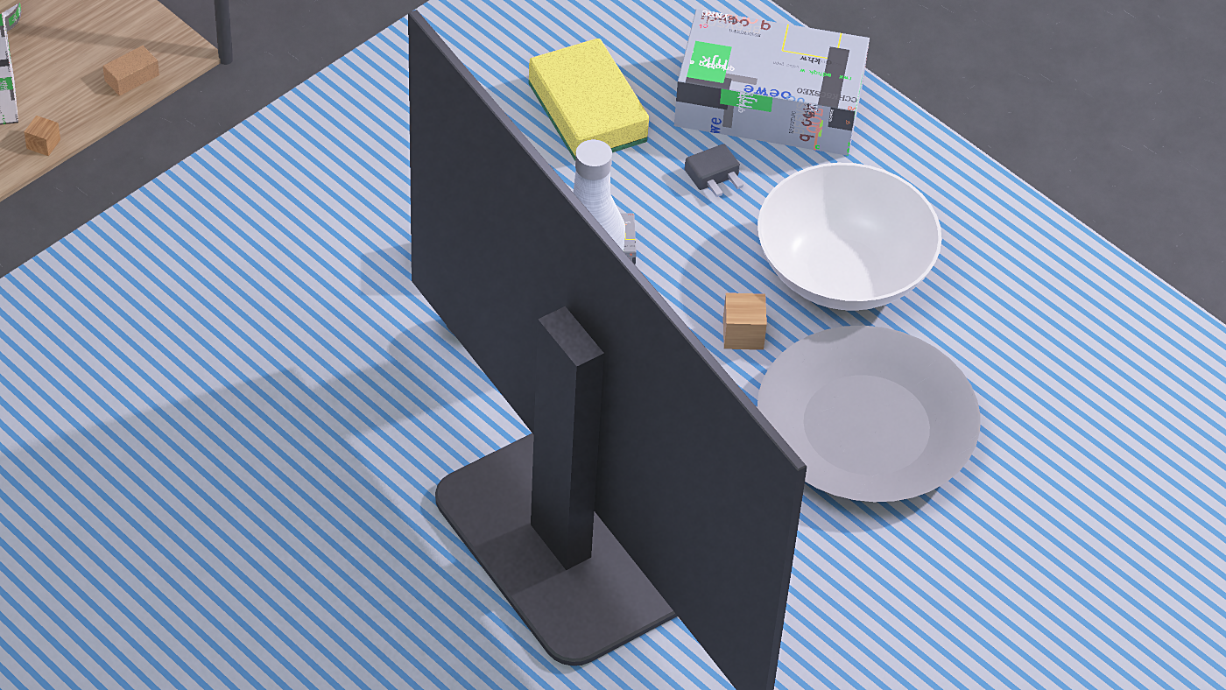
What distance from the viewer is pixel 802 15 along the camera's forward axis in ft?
13.56

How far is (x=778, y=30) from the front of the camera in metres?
2.92

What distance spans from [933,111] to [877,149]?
44.66 inches

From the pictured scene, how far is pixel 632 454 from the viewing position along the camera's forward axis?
7.962 ft

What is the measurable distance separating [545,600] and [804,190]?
0.50 m

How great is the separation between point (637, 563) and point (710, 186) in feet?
1.57

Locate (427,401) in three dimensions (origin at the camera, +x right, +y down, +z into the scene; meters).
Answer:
(-0.161, 0.049, 2.705)

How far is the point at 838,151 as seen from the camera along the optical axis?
9.536ft

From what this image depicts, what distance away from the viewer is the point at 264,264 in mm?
2796

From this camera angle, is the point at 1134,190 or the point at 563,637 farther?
the point at 1134,190

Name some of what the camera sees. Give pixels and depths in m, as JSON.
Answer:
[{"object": "plate", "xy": [871, 412], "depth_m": 2.712}, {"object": "plug", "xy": [713, 169], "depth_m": 2.866}]

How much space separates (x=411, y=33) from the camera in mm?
2458

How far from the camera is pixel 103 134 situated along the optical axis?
12.931 ft

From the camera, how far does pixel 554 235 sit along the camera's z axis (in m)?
2.38

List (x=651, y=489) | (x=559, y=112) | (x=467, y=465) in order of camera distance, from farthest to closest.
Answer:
(x=559, y=112)
(x=467, y=465)
(x=651, y=489)

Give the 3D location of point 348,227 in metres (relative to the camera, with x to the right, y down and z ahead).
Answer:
(-0.240, -0.107, 2.828)

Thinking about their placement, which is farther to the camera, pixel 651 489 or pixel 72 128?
pixel 72 128

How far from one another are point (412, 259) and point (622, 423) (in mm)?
337
